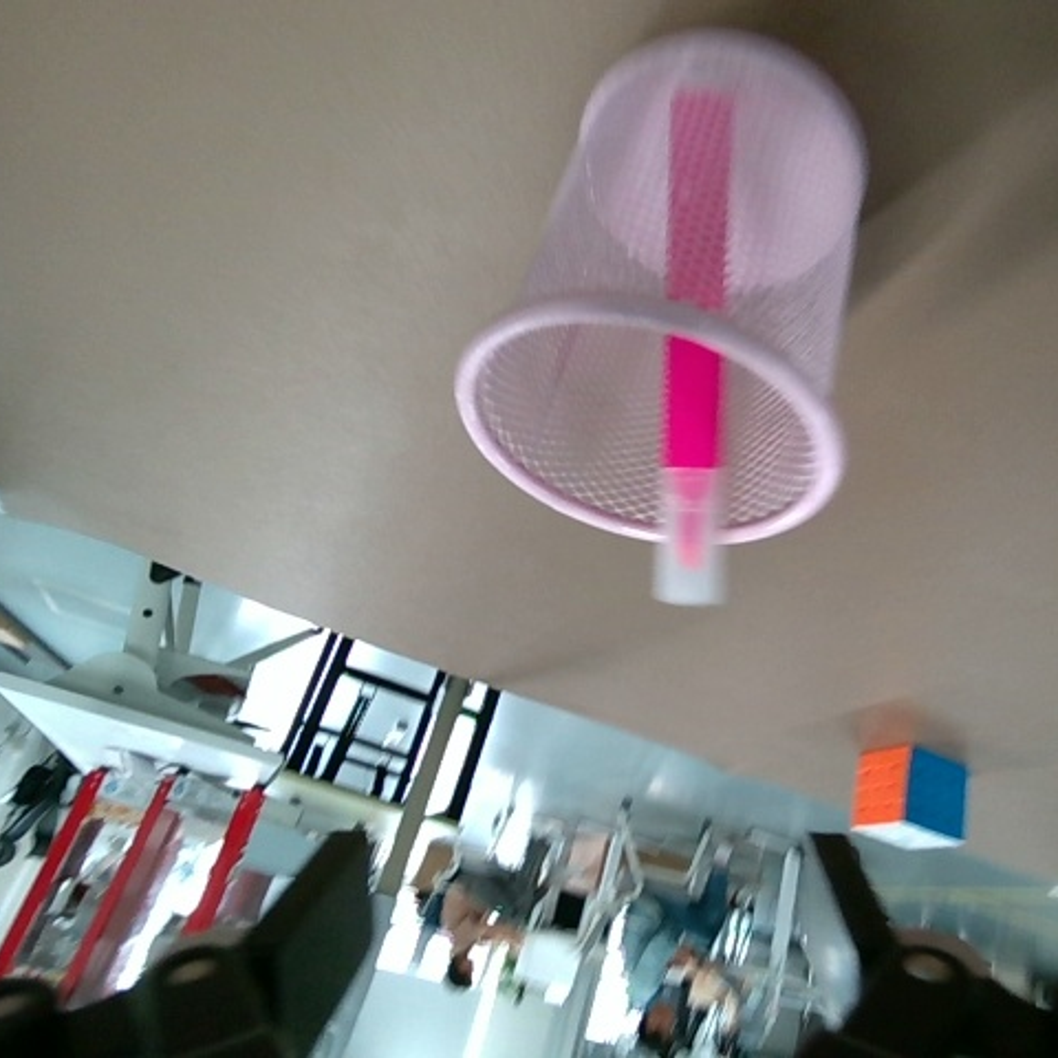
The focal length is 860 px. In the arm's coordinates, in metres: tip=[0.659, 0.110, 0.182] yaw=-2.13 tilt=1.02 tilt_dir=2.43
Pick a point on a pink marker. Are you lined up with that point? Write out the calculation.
Pink marker: at (691, 400)
Going straight down, the gripper lands at: (758, 190)
Gap right in the picture ≈ -0.006 m
Gap up in the picture ≈ -0.012 m
Picture right, in the arm's axes = (cos(yaw), sin(yaw)) = (cos(-2.13), sin(-2.13)) = (-0.531, -0.848)
Picture up, in the arm's axes = (-sin(yaw), cos(yaw)) = (0.848, -0.531)
Move = gap right × picture right + gap up × picture up = -0.006 × (-0.531, -0.848) + (-0.012) × (0.848, -0.531) = (-0.007, 0.011) m
Goal = tip + move = (0.659, 0.110) + (-0.007, 0.011) = (0.652, 0.121) m
Length of the move = √((-0.007)² + 0.011²) = 0.013 m
Lined up (within 0.02 m)? 0.013 < 0.02, so yes
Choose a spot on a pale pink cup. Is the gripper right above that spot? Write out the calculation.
Pale pink cup: at (596, 285)
Going straight down, the gripper lands at: (758, 190)
Gap right in the picture ≈ -0.026 m
Gap up in the picture ≈ 0.037 m, ignoring height (the point only appears below the landing spot because of the viewpoint)
Picture right, in the arm's axes = (cos(yaw), sin(yaw)) = (cos(-2.13), sin(-2.13)) = (-0.531, -0.848)
Picture up, in the arm's axes = (-sin(yaw), cos(yaw)) = (0.848, -0.531)
Move = gap right × picture right + gap up × picture up = -0.026 × (-0.531, -0.848) + 0.037 × (0.848, -0.531) = (0.045, 0.002) m
Goal = tip + move = (0.659, 0.110) + (0.045, 0.002) = (0.704, 0.112) m
Length of the move = √(0.045² + 0.002²) = 0.045 m
Lined up (within 0.02 m)? 0.045 ≥ 0.02, so no
